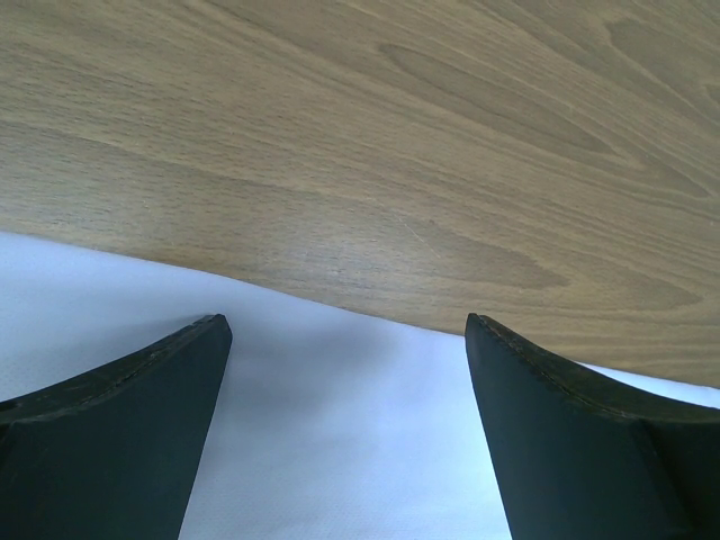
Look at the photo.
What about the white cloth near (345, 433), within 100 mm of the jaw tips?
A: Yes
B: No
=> A
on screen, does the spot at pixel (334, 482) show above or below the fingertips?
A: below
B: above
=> A
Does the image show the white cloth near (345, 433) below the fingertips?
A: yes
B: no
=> A
